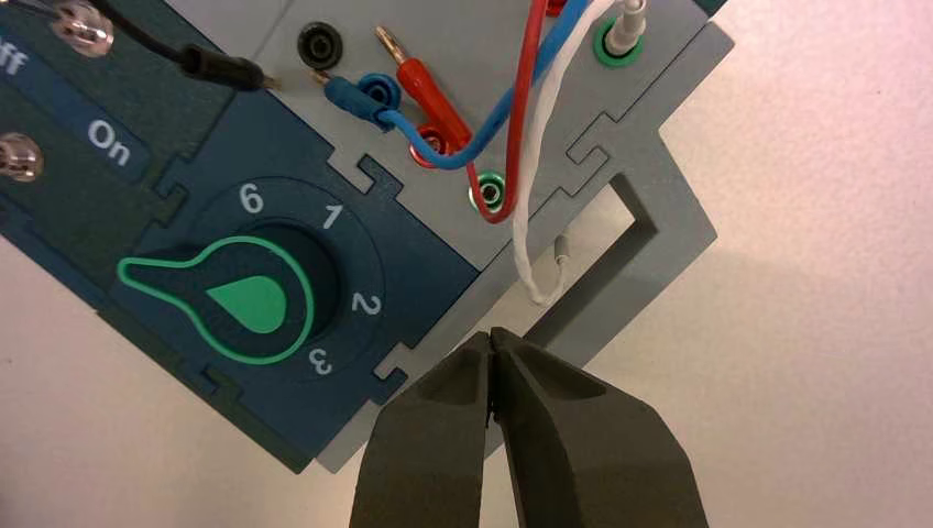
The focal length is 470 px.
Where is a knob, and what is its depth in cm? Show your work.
Position in the image: (254, 286)
Edge pixels: (220, 240), (248, 363)
Size in the image = sqrt((248 - 220)**2 + (363 - 240)**2) = 126 px
True size ~ 4.0 cm
Distance from the camera = focal length * true size / size in the image = 470 * 4.0 / 126 = 14.9 cm
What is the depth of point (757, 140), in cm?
21.7
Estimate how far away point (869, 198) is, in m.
0.216
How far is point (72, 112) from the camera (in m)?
0.160
